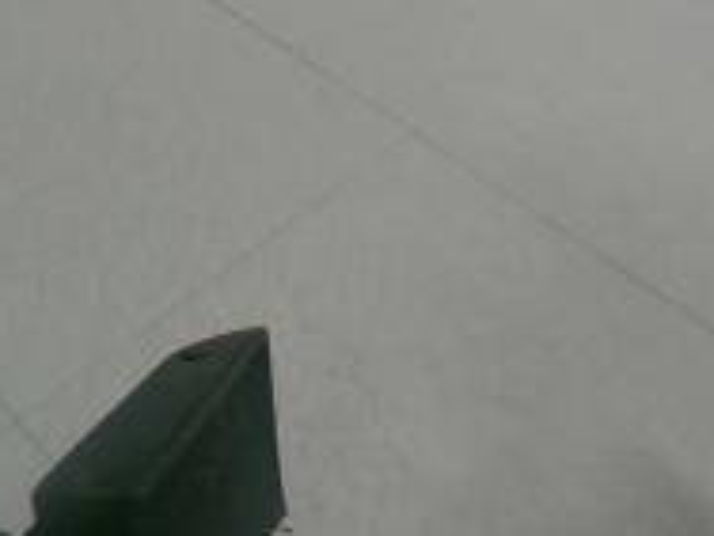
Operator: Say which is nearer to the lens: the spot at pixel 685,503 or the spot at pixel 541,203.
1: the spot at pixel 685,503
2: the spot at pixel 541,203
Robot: 1
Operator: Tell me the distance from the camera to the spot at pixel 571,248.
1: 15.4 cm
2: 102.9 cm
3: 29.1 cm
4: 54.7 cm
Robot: 1
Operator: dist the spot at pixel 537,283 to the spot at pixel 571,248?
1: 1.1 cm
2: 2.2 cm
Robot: 1
